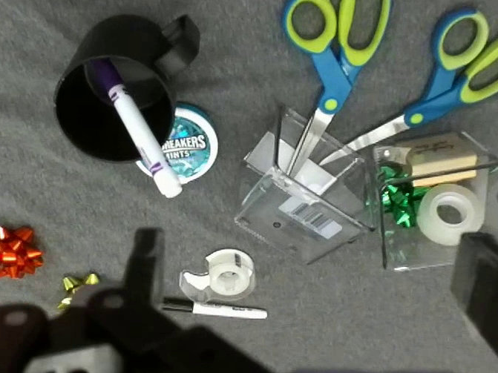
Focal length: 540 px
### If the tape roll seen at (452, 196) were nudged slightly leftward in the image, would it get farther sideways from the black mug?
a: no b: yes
a

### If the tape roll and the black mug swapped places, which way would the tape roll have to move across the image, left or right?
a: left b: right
a

